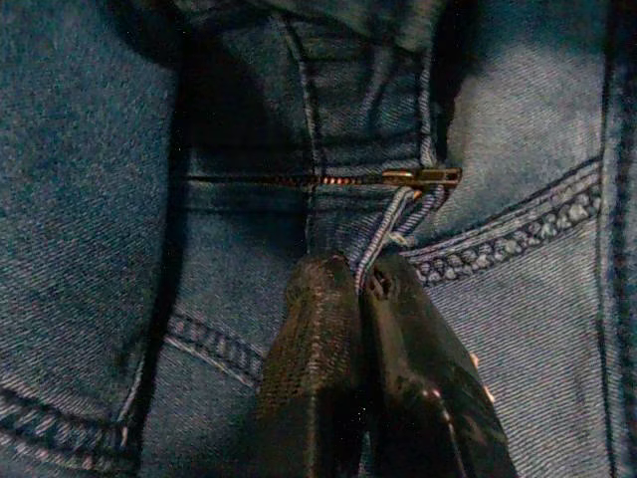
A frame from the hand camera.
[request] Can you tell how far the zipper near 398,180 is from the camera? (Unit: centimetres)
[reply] 10.0 centimetres
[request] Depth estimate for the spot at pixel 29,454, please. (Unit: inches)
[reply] 3.2 inches
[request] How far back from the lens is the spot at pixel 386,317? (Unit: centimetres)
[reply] 6.8 centimetres
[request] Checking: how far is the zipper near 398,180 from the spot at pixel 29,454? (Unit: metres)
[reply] 0.100 metres
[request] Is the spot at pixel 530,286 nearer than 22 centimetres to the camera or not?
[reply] yes
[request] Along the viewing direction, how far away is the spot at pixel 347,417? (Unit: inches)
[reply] 2.3 inches
